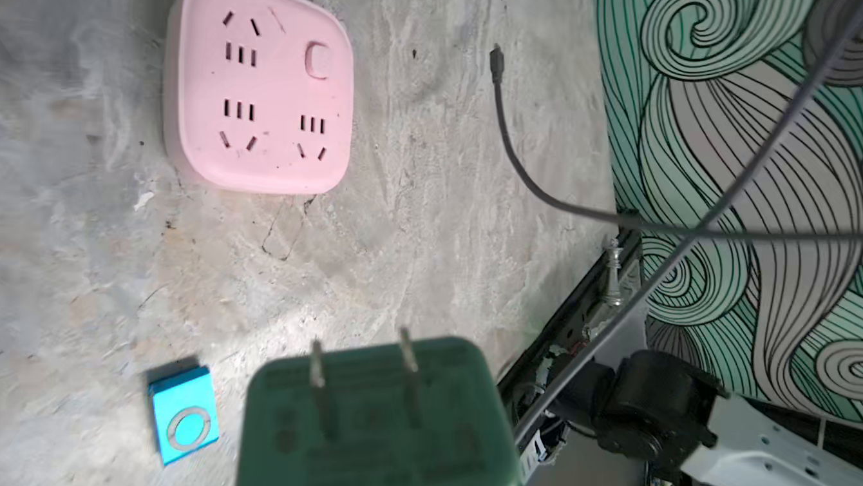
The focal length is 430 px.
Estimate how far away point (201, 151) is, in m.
0.202
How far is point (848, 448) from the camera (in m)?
0.564
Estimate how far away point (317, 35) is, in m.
0.238
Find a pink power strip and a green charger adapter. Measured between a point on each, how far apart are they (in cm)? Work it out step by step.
Pink power strip: pixel (259, 50), depth ~ 21.7 cm
Green charger adapter: pixel (380, 466), depth ~ 6.4 cm
Offset across the image ~ 13.1 cm
Depth offset = 21.7 - 6.4 = 15.3 cm
Straight-line distance = sqrt(offset across the image**2 + depth offset**2) = sqrt(13.1**2 + 15.3**2) = 20.1 cm
